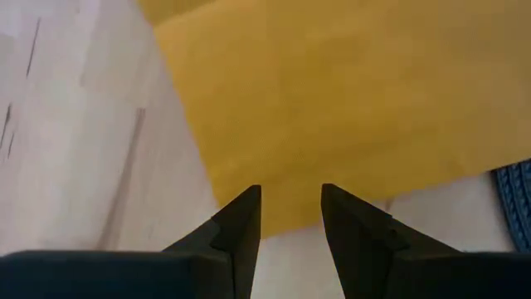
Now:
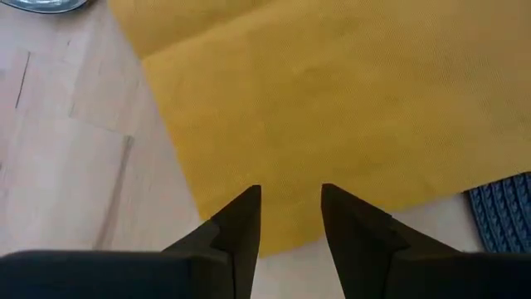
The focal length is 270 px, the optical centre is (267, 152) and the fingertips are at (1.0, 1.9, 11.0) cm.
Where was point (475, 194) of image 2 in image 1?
[503, 174]
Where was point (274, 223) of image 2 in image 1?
[285, 200]
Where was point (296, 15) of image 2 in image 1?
out of view
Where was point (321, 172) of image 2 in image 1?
[337, 146]
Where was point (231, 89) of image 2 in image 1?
[247, 59]
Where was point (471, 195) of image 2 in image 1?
[498, 174]
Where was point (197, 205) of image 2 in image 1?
[211, 179]
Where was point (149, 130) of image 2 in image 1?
[162, 99]
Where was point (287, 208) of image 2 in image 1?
[299, 184]
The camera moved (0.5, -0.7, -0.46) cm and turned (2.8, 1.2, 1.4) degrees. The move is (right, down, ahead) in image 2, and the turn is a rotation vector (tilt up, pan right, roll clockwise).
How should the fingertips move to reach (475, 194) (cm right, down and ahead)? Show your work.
Same point in image 1: (503, 174)
Lens distortion: small
With the camera's turn undone = (503, 174) rotated by (-2.8, -1.2, -1.4) degrees = (495, 181)
Disparity in x = 495 - 475 = 20 px
Pixels from centre = 495 - 267 = 228 px
Depth = (focal length * move right - pixels from centre * move ahead) / disparity = (270 * 0.5 - 228 * (-0.46)) / 20 = (135 - (-104.88)) / 20 = 239.88 / 20 = 12.0 cm
Right of the camera ~ 9.4 cm
Down from the camera ~ 1.9 cm
Offset = (right, down, depth) - fingertips = (9.4, 1.9, 12.0) - (1.0, 1.9, 11.0) = (8.4, 0.0, 1.0) cm
If I closed now, would that point be between the fingertips? no
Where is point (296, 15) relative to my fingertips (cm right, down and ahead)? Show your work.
Same point in image 1: out of view, so can't triangulate
Estimated depth ~ 13.8 cm
Right of the camera = (x - centre x) * depth / focal length = (296 - 267) * 13.8 / 270 = 1.5 cm
Down from the camera = (y - centre y) * depth / focal length = (15 - 152) * 13.8 / 270 = -7.0 cm
Offset = (right, down, depth) - fingertips = (1.5, -7.0, 13.8) - (1.0, 1.9, 11.0) = (0.5, -8.9, 2.8) cm
If I closed now, would that point be between the fingertips? no
